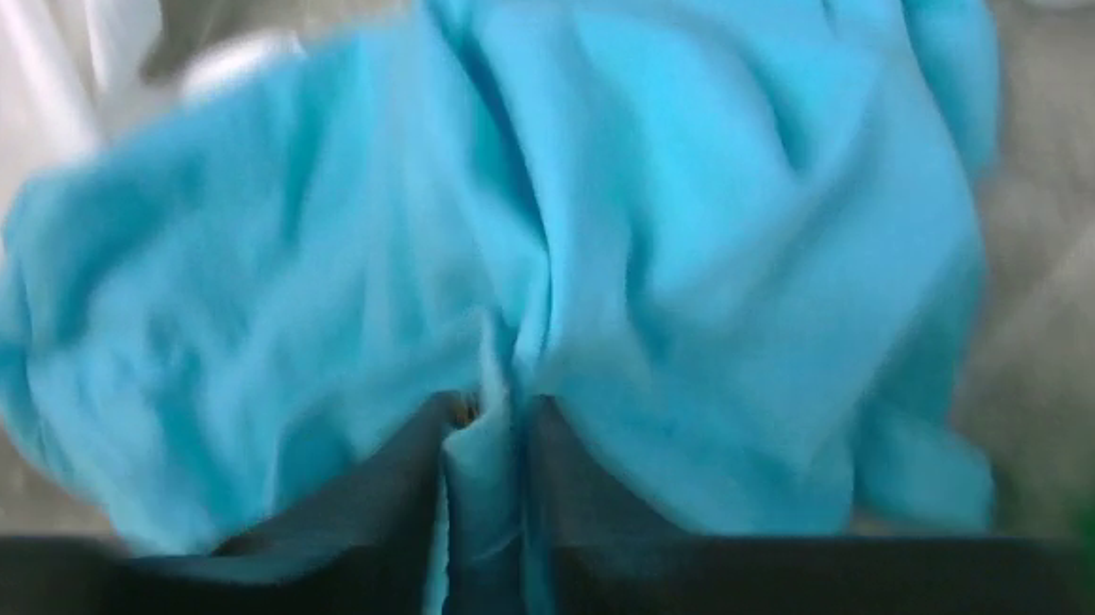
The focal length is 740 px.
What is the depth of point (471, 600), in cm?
11.6
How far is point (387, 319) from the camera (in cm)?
20.9
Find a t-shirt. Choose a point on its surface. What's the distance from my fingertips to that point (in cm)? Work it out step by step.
Where the fingertips would meet: pixel (490, 412), depth ~ 14.9 cm
T-shirt: pixel (652, 155), depth ~ 16.2 cm
Ahead = object depth - fingertip depth = 16.2 - 14.9 = 1.3 cm
Right of the fingertips ~ 3.5 cm
Down from the fingertips ~ -5.5 cm
Straight-line distance = sqrt(ahead**2 + right**2 + down**2) = sqrt(1.3**2 + 3.5**2 + (-5.5)**2) = 6.6 cm
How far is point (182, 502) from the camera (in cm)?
21.3
